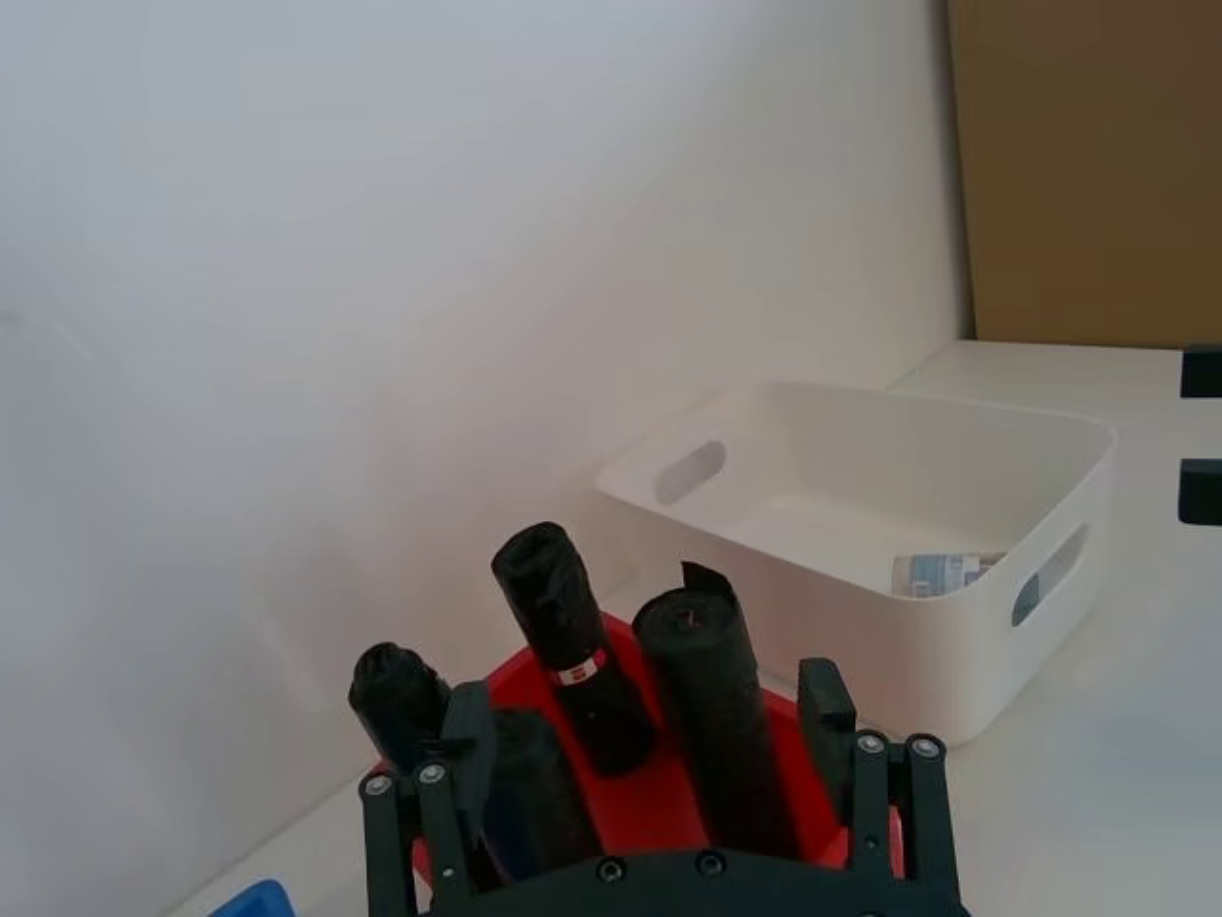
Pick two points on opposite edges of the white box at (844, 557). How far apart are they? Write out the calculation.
True size ~ 29.8 cm
Edge pixels: (624, 529), (1096, 590)
Size in pixels = sqrt((1096 - 624)**2 + (590 - 529)**2) = 476 px
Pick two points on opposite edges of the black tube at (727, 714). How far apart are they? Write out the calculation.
True size ~ 3.9 cm
Edge pixels: (673, 733), (762, 703)
Size in pixels = sqrt((762 - 673)**2 + (733 - 703)**2) = 94 px
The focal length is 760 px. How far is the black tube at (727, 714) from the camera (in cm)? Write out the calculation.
Depth = focal length * true size / size in pixels = 760 * 3.9 / 94 = 31.5 cm
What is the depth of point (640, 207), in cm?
60.1
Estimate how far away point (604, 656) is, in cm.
41.6
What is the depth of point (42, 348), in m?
0.382
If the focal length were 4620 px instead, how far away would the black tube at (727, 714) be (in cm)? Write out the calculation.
Depth = focal length * true size / size in pixels = 4620 * 3.9 / 94 = 191.7 cm
